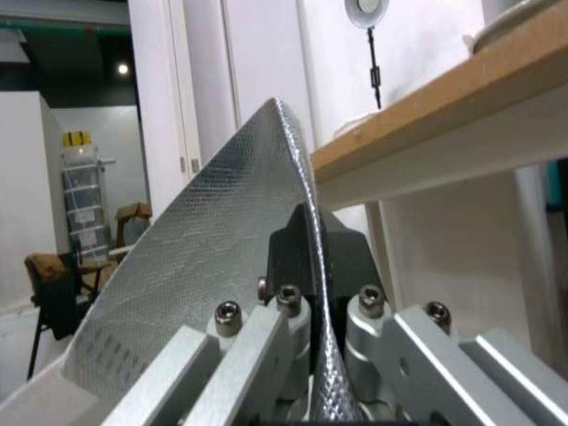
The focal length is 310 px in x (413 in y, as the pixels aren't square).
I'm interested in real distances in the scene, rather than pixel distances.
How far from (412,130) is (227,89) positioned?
4.086 feet

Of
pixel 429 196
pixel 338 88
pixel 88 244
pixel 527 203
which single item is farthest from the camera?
pixel 88 244

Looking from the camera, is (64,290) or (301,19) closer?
(301,19)

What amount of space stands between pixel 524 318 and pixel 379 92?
0.676 meters

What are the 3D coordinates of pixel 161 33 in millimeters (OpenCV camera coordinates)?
(-486, -532, 1209)

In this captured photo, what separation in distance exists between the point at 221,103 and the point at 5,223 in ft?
7.710

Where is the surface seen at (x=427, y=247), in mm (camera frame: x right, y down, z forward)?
(509, 93, 1080)

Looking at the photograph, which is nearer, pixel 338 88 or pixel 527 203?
pixel 527 203

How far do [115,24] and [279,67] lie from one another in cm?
302.6

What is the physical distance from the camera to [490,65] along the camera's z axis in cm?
21.7

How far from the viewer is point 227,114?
1.429 metres

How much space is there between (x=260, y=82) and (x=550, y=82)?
1.336m

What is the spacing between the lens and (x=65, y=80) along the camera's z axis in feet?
15.386

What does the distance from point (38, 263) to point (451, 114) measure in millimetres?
2664

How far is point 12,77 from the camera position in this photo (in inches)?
172.58

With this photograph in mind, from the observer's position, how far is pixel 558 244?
89.8 centimetres

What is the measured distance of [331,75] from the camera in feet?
4.679

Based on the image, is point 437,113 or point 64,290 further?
point 64,290

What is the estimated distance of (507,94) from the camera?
0.247 m

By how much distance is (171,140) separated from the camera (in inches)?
50.09

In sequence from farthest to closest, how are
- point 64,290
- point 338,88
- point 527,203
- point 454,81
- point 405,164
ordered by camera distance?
point 64,290 → point 338,88 → point 527,203 → point 405,164 → point 454,81

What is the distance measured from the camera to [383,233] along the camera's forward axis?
1.158 m

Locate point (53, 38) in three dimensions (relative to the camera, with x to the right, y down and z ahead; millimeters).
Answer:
(-2946, -1672, 3892)
